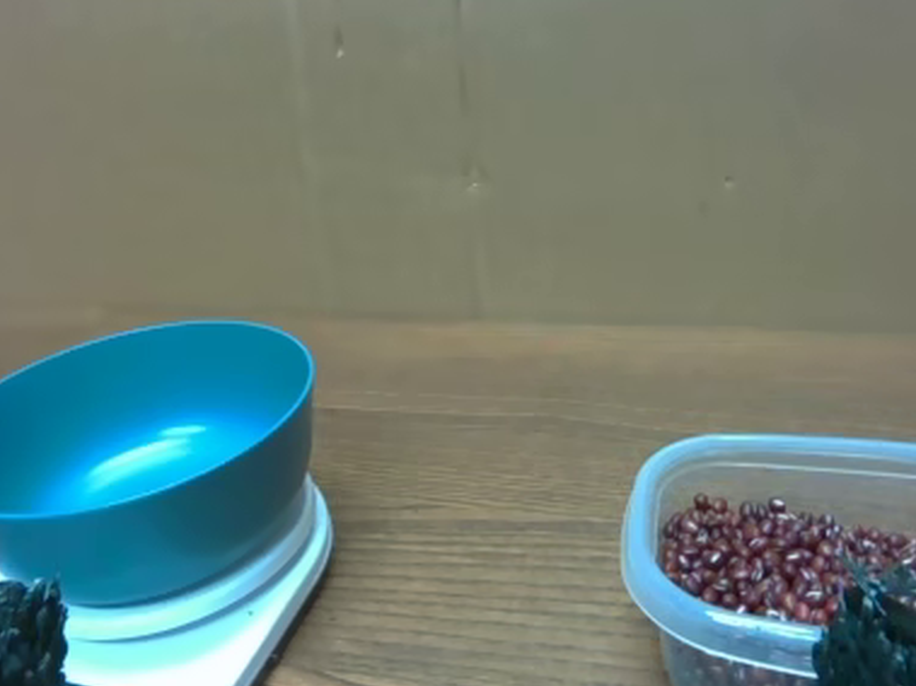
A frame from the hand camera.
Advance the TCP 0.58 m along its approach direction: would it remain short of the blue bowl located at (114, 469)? no
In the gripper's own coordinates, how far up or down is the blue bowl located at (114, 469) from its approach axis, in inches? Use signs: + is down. 6.4
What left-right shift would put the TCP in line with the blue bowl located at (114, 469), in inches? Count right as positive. -7.0
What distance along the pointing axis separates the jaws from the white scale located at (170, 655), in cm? 16.3
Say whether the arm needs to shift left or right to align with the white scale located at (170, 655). left
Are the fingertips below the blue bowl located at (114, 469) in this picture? yes
